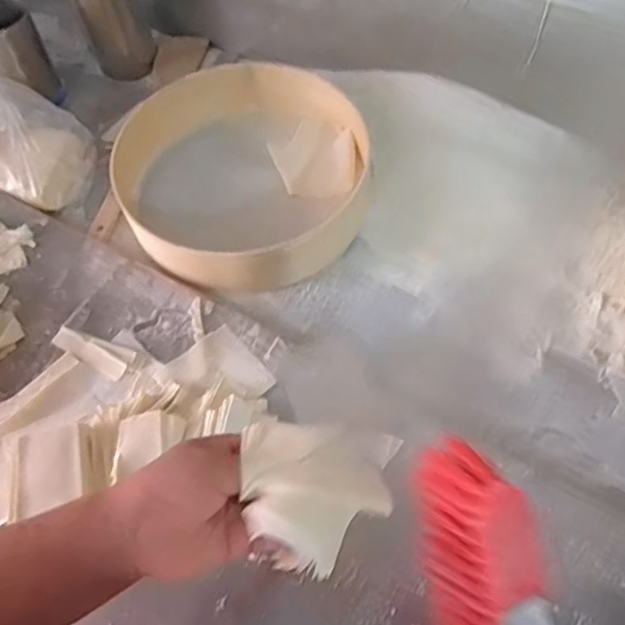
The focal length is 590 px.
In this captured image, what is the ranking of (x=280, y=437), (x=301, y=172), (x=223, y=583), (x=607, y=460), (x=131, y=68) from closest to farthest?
(x=280, y=437) < (x=223, y=583) < (x=607, y=460) < (x=301, y=172) < (x=131, y=68)

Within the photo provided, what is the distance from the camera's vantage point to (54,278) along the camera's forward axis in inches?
27.13

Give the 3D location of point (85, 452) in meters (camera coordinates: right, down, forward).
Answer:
(-0.203, 0.126, 0.534)

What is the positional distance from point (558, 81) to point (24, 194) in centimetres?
64.8

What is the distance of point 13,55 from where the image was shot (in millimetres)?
803

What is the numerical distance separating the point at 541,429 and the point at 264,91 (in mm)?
530

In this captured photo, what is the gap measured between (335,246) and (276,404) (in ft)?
0.674

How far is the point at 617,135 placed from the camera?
0.661m

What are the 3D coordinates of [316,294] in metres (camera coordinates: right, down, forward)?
(0.005, -0.021, 0.679)

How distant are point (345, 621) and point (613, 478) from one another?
28.8 cm

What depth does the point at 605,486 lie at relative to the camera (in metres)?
0.556

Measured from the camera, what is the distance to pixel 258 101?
0.776 metres

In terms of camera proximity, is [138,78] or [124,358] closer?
[124,358]

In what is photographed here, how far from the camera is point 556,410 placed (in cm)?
59.7

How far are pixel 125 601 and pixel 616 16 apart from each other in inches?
28.69

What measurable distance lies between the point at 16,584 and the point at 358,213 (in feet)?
1.604

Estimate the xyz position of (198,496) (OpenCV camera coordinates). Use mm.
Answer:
(-67, 109, 352)

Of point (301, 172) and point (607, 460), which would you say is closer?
point (607, 460)

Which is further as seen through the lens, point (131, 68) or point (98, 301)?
point (131, 68)

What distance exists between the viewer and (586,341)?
2.069 ft

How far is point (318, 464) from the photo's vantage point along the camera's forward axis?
36.7 centimetres

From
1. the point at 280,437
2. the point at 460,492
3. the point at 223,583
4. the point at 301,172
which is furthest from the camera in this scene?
the point at 301,172

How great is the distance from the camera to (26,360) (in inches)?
24.80
